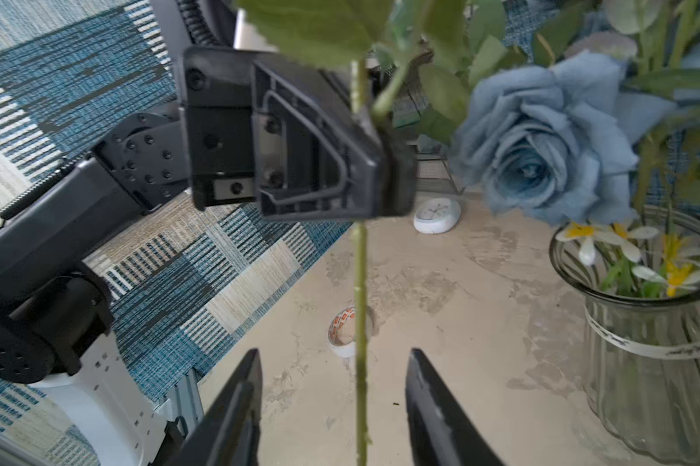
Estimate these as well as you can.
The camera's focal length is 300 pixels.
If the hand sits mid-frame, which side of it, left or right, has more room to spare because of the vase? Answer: Left
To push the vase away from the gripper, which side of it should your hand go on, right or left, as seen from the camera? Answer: Left
